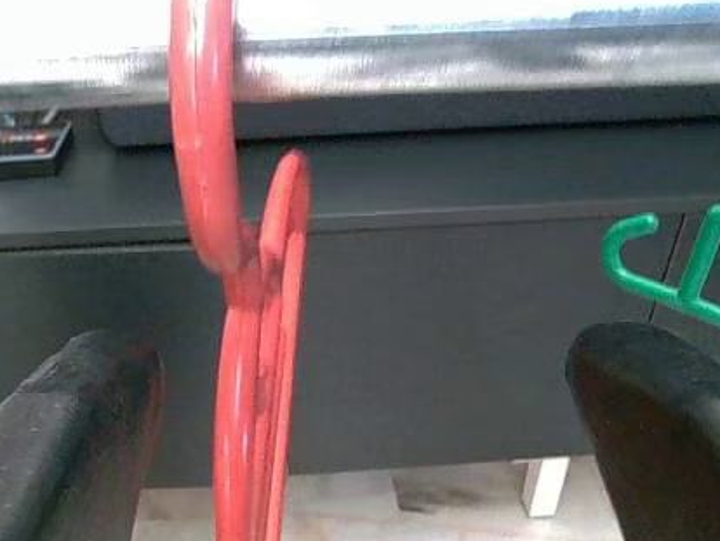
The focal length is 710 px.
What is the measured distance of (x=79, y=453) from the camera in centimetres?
6.6

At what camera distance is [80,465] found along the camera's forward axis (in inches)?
2.56

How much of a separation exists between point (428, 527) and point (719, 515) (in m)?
1.031

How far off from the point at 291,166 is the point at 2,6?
0.084 m

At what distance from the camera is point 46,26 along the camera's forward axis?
0.121 metres

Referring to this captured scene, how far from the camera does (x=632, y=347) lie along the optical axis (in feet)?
0.294

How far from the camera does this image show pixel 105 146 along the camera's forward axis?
2.500 ft

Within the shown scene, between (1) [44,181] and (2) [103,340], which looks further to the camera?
(1) [44,181]

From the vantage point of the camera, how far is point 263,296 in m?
0.147

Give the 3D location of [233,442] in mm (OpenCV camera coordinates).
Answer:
(-25, 34, 135)

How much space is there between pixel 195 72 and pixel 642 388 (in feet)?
0.259

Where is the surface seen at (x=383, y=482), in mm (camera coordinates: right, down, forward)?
(37, 339, 1103)

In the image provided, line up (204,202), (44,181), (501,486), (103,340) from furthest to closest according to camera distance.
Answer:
1. (501,486)
2. (44,181)
3. (204,202)
4. (103,340)

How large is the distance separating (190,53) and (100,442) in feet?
0.214

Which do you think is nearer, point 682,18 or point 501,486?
point 682,18

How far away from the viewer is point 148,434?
0.299 ft

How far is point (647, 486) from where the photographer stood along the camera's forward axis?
8.1cm

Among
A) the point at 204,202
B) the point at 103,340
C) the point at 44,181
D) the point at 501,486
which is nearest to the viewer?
the point at 103,340

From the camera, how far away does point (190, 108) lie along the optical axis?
0.369 ft

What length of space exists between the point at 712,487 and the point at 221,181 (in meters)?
0.085

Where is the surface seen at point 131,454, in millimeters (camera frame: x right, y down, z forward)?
(-27, 22, 80)

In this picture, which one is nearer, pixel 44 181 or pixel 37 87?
pixel 37 87
